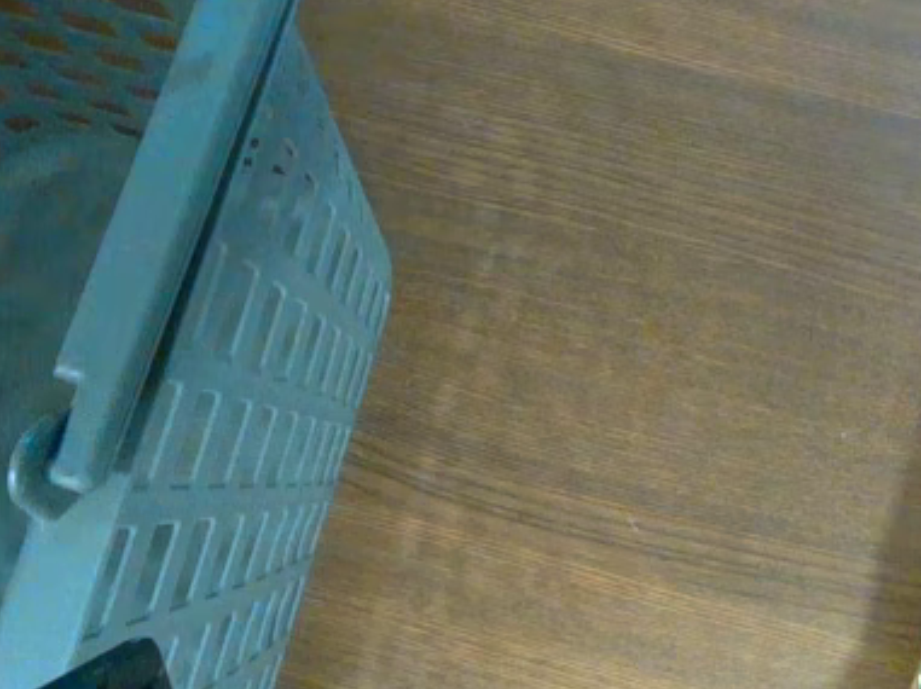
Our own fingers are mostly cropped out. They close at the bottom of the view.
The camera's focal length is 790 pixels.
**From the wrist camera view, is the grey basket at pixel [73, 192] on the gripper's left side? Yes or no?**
Yes

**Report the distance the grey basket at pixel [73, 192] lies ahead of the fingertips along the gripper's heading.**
35.9 centimeters

